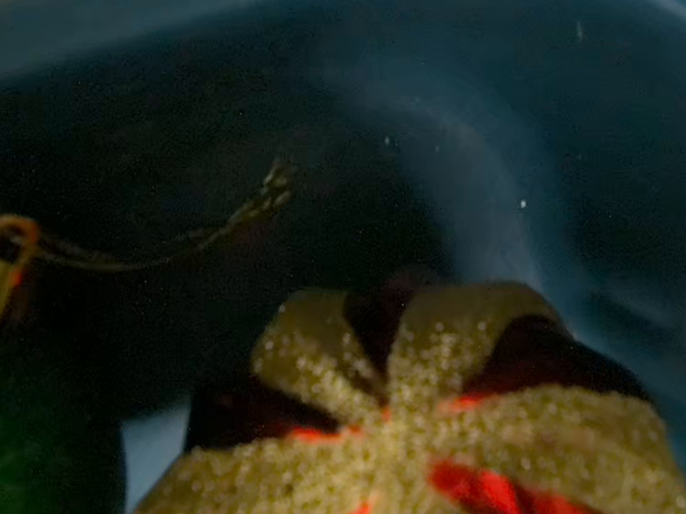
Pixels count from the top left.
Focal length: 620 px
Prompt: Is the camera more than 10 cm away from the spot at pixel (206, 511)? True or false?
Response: False

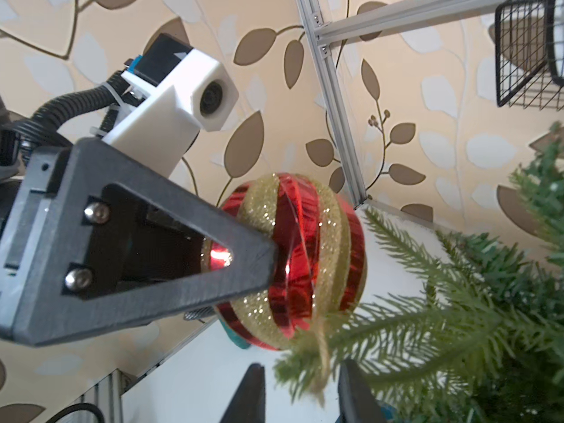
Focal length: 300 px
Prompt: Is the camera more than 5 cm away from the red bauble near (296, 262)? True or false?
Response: True

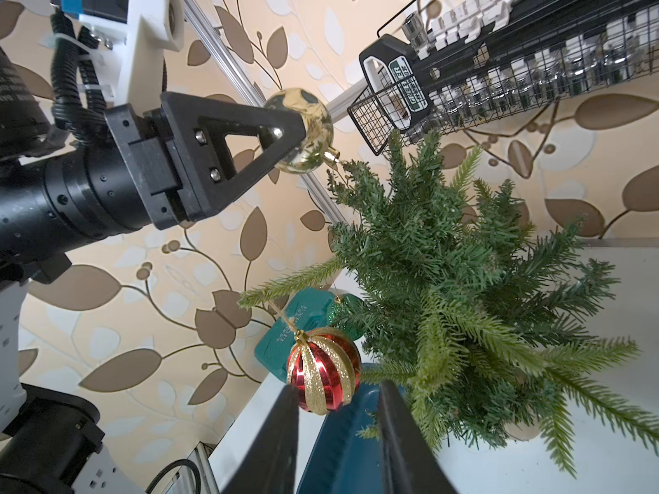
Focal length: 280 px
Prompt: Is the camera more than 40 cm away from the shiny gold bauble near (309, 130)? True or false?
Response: False

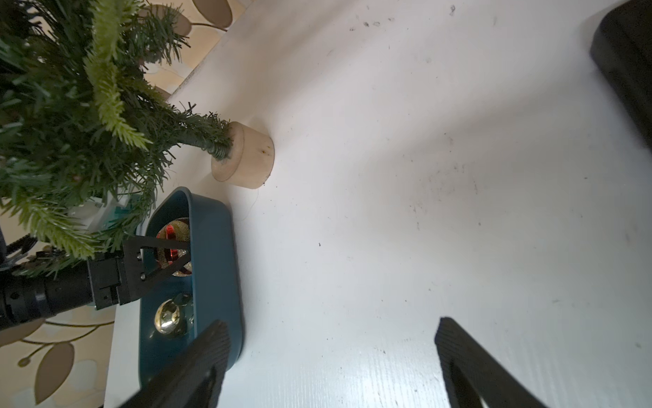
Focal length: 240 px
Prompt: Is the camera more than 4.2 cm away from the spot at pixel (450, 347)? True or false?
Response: True

